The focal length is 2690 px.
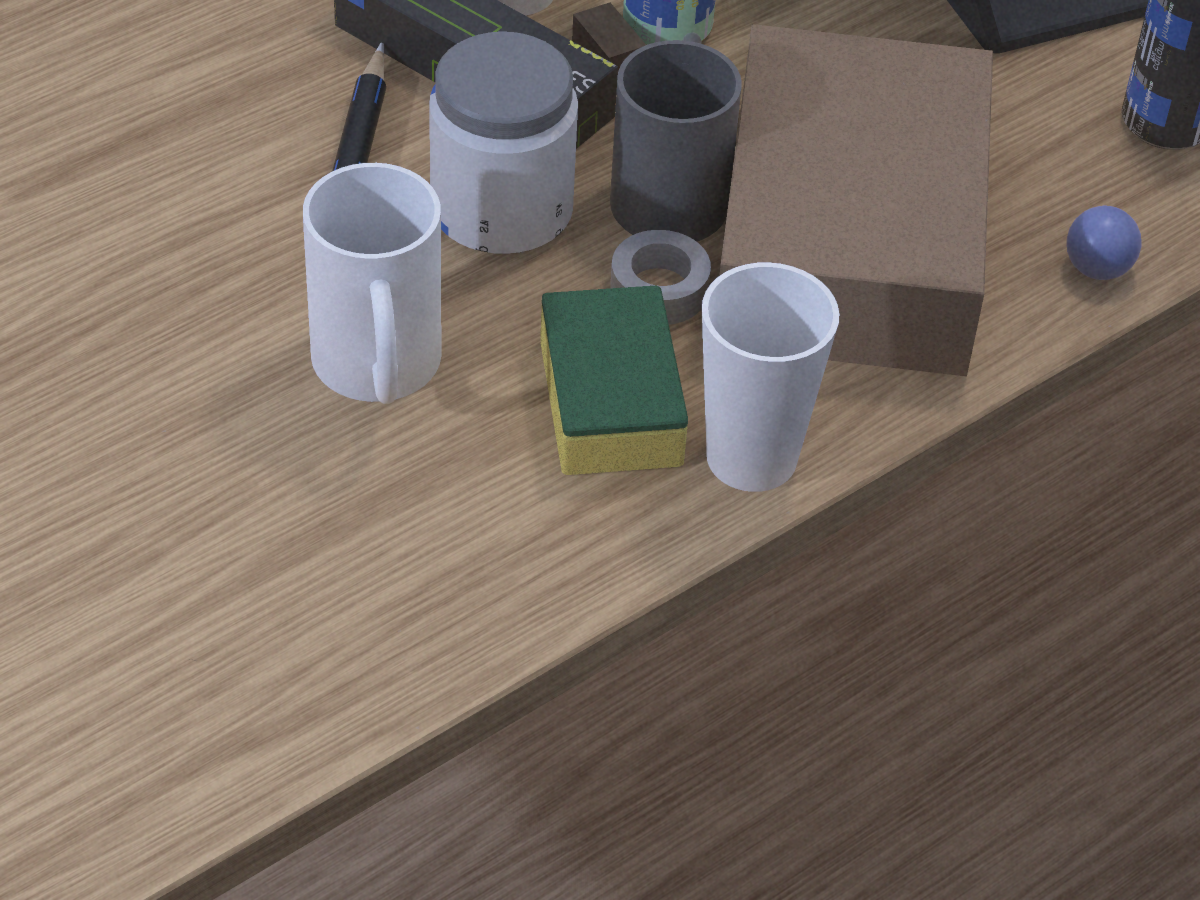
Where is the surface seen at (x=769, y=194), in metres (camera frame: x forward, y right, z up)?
(1.398, 0.088, 0.133)

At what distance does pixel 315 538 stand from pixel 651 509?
16.7cm

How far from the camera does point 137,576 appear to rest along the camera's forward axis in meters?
1.295

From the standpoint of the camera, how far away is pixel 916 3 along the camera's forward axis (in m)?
1.603

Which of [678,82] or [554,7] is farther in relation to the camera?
[554,7]

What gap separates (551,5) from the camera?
1588mm

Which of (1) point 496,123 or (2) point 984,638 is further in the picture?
(2) point 984,638

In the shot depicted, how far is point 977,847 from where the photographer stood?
201.3 centimetres

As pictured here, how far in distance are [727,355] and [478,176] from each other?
0.206 m

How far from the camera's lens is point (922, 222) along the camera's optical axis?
138.9 centimetres

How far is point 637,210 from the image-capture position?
144.8cm

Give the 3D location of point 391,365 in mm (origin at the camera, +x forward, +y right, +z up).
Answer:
(1305, -101, 41)

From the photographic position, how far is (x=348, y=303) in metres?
1.324

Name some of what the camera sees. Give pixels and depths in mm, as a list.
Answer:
- ball [1104,242]: 1427 mm
- jar [503,142]: 1387 mm

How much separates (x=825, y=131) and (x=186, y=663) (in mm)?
448

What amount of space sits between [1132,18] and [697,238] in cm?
32.9

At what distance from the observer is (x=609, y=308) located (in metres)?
1.376

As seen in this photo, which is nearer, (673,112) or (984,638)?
(673,112)
